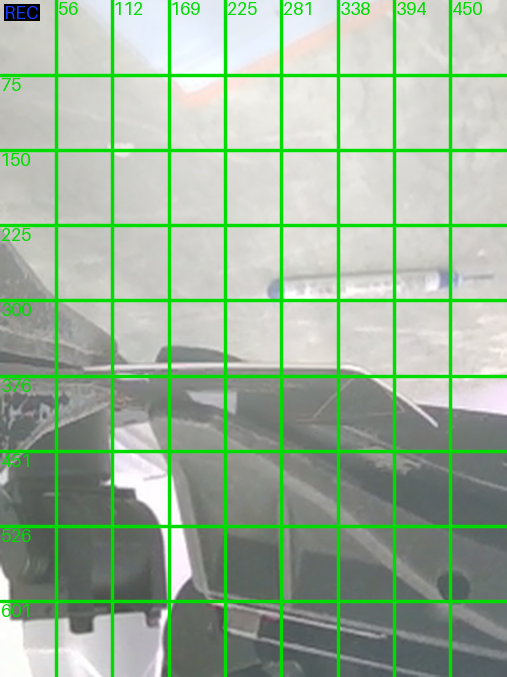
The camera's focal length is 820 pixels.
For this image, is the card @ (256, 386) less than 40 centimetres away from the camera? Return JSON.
{"answer": true}

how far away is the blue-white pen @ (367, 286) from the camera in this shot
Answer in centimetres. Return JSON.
{"answer_cm": 44.2}

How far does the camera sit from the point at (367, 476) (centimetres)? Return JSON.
{"answer_cm": 19.6}

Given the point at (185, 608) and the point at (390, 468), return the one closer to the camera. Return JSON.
{"answer": "point at (390, 468)"}

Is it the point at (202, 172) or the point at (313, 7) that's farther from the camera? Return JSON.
{"answer": "point at (202, 172)"}

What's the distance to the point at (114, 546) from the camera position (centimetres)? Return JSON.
{"answer_cm": 43.5}

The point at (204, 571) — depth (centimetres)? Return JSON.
{"answer_cm": 19.3}

